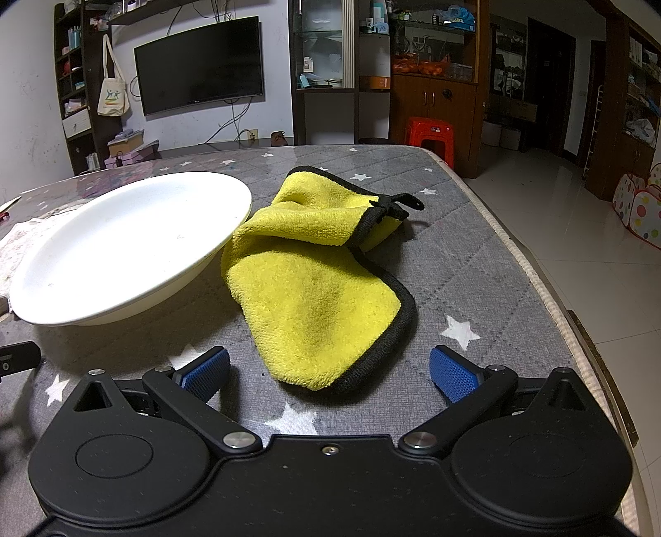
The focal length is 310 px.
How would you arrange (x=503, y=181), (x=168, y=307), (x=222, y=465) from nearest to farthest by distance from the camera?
(x=222, y=465), (x=168, y=307), (x=503, y=181)

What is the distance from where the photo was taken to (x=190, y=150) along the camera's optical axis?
2.117 m

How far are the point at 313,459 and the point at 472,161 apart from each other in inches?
103.45

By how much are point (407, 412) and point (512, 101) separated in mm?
4467

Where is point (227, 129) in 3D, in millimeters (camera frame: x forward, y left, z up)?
(2148, 814, 1136)

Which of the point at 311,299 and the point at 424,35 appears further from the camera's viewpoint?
the point at 424,35

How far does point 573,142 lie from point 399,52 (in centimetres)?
335.4

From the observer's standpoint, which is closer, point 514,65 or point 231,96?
point 231,96

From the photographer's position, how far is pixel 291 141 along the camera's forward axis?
195.3 centimetres

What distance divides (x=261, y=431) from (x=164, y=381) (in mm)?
50

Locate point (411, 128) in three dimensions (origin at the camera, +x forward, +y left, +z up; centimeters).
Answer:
(184.4, -53.5, 96.4)

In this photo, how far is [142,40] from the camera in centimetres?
157.8

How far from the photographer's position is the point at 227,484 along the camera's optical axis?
0.044 m

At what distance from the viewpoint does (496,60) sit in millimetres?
2882

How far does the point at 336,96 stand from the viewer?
1.860m

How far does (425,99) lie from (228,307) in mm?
2316

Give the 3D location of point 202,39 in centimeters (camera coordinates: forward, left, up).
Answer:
(163.3, 94.3, 172.4)

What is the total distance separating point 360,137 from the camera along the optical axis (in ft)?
6.881

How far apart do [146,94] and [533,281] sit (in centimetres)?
275.8

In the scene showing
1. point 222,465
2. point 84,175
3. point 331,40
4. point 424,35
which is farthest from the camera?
point 424,35

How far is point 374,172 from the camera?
1.230 feet

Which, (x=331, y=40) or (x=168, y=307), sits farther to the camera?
(x=331, y=40)

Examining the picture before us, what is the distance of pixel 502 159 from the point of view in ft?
9.821
